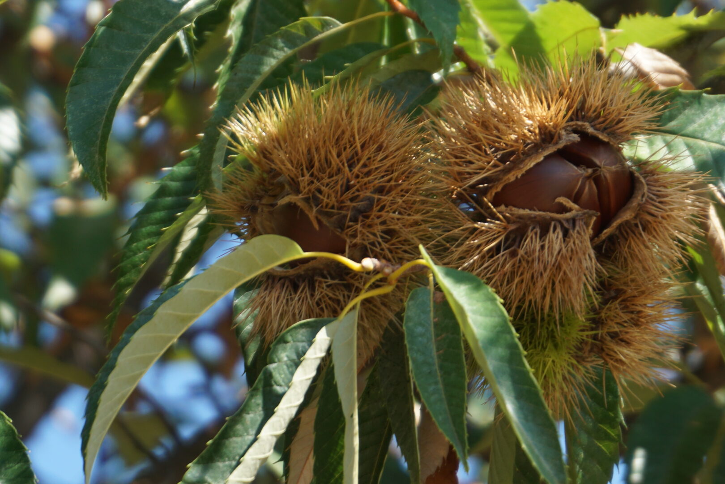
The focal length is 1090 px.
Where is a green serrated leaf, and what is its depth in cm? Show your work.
Position in the image: (154, 228)
Edges: (109, 329), (196, 151)
Size in pixels = √((196 − 109)² + (329 − 151)²) = 198 px
Real size ≈ 6.4 cm
Depth = focal length × real size / size in pixels = 1090 × 6.4 / 198 = 35.2 cm
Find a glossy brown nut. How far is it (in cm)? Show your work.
Position in the image: (543, 186)
Edges: (492, 201), (586, 173)
Size in pixels = √((586 − 492)² + (201 − 173)²) = 98 px
Real size ≈ 2.7 cm
Depth = focal length × real size / size in pixels = 1090 × 2.7 / 98 = 30.0 cm
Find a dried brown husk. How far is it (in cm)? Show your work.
Position in the image: (566, 249)
Edges: (496, 75), (624, 379)
Size in pixels = √((624 − 496)² + (379 − 75)²) = 330 px
Real size ≈ 9.1 cm
Depth = focal length × real size / size in pixels = 1090 × 9.1 / 330 = 30.1 cm
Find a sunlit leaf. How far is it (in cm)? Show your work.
Position in the image: (438, 364)
Edges: (419, 287), (461, 460)
Size in pixels = √((461 − 419)² + (460 − 287)²) = 178 px
Real size ≈ 4.4 cm
Depth = focal length × real size / size in pixels = 1090 × 4.4 / 178 = 26.9 cm
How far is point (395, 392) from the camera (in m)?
0.302
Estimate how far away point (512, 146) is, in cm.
29.8
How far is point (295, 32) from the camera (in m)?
0.346
